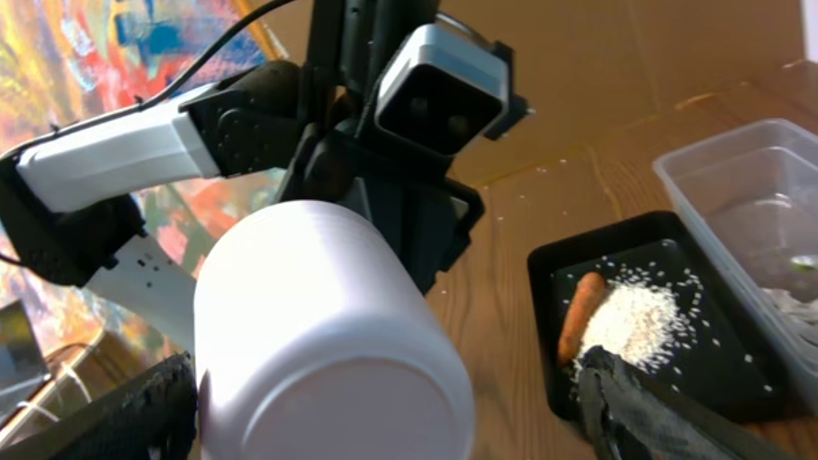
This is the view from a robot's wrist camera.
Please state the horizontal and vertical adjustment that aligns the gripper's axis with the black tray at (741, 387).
right: 31.5 centimeters and down: 21.3 centimeters

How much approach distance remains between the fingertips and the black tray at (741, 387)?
22.1 centimeters

